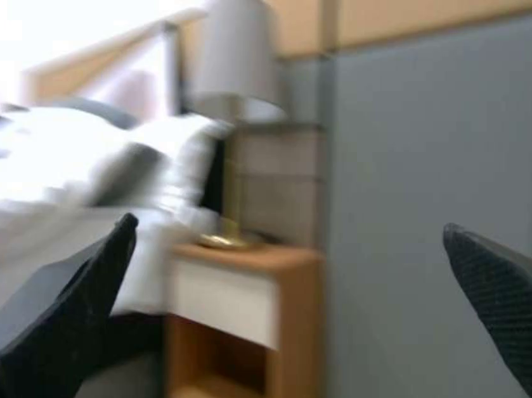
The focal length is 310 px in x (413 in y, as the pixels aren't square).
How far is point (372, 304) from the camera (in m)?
0.930
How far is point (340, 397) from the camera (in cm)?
99.9
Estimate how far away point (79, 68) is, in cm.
162.1
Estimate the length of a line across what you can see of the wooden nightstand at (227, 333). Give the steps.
Real span ≈ 47.7 cm
Edges: (166, 333), (320, 335)
Apparent span = √((320 − 166)² + (335 − 333)²) = 154 px
